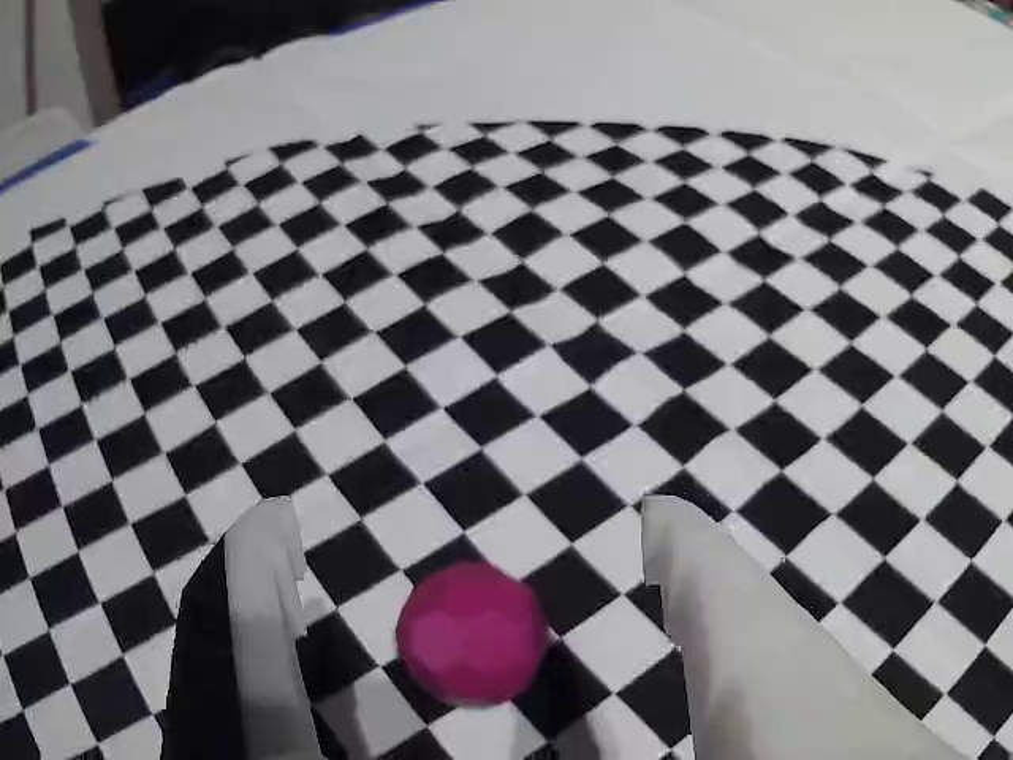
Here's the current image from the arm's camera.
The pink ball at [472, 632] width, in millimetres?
About 32 millimetres.
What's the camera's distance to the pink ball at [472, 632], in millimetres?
About 177 millimetres.
